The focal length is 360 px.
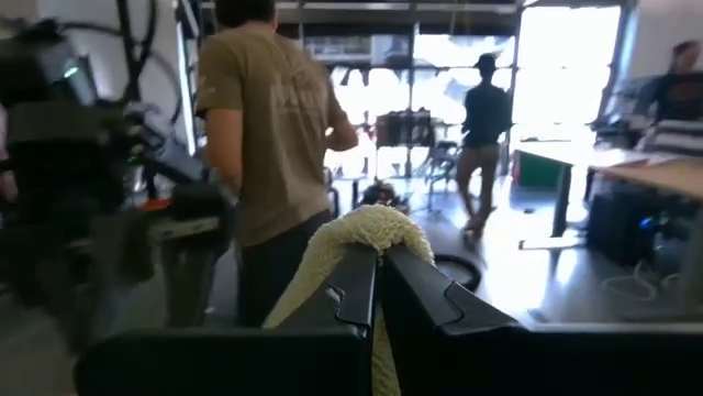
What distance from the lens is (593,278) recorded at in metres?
2.624

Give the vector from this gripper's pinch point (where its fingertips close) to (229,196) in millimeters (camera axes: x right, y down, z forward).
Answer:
(-102, -20, 165)

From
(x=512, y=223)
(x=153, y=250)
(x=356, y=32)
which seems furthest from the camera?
(x=356, y=32)

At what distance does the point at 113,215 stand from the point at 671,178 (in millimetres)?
2563

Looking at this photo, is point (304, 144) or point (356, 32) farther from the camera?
point (356, 32)

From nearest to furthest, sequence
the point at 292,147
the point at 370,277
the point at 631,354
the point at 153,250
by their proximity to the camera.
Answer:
the point at 631,354
the point at 370,277
the point at 153,250
the point at 292,147

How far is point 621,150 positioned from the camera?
278.5 centimetres

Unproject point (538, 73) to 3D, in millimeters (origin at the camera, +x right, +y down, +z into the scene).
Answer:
(2129, -1394, 3979)

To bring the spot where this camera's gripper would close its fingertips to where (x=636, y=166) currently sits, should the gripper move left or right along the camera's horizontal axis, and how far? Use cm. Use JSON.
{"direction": "right", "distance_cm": 182.0}

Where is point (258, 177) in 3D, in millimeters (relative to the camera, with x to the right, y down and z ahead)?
(-243, -54, 963)

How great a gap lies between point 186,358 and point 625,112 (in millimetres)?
4302

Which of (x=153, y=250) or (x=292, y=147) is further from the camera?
(x=292, y=147)

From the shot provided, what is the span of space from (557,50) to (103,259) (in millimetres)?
4718

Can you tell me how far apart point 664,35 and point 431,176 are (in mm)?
2551

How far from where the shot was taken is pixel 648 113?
123.41 inches

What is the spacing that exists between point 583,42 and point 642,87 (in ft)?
3.149

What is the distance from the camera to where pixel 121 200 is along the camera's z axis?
251 millimetres

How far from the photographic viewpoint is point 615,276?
264.1cm

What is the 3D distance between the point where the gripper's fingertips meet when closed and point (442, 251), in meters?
3.186

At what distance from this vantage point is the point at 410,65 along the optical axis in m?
4.243

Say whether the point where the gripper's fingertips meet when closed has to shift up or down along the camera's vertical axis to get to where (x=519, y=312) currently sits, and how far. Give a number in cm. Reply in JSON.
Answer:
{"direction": "down", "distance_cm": 71.5}

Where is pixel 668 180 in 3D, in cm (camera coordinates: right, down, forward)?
(172.5, -9.0, 190.8)

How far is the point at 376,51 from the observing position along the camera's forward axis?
13.978 ft

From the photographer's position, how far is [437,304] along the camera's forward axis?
66 millimetres

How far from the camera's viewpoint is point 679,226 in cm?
261.9

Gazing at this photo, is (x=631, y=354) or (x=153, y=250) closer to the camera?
(x=631, y=354)

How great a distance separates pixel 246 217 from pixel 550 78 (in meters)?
4.139
